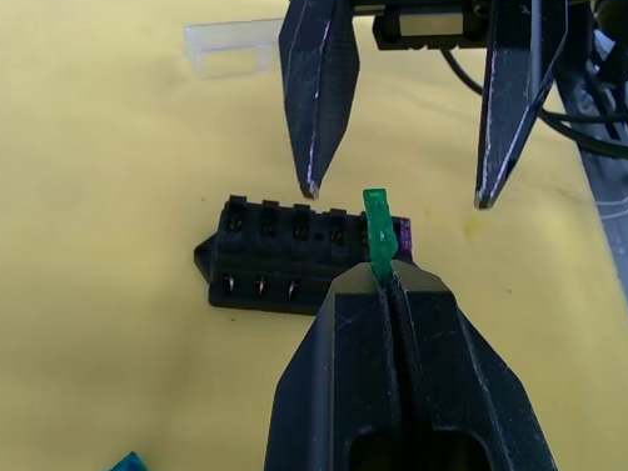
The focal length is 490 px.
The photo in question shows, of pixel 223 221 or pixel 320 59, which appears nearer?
pixel 320 59

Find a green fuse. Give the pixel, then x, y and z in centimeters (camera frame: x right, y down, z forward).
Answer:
(379, 231), at (1.2, -0.1, 9.3)

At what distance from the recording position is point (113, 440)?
0.549 feet

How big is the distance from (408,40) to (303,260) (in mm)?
92

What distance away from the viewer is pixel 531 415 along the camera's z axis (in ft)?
0.201

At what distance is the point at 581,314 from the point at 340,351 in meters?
0.218

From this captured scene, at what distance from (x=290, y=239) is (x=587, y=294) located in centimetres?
15.9

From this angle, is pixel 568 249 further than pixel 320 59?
Yes

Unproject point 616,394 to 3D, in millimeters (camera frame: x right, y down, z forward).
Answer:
(136, 72, 217)

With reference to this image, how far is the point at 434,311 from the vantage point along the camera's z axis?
0.231 feet

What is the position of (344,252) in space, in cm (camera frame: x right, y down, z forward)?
(1.2, 0.7, 20.6)

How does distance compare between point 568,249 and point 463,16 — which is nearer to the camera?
point 463,16

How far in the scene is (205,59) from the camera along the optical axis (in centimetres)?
29.9

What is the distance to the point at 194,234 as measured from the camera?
0.748 ft

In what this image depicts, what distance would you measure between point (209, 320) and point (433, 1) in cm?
14.5

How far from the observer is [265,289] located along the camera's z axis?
204 mm

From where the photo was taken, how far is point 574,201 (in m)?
0.290

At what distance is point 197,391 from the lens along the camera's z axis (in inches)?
7.34
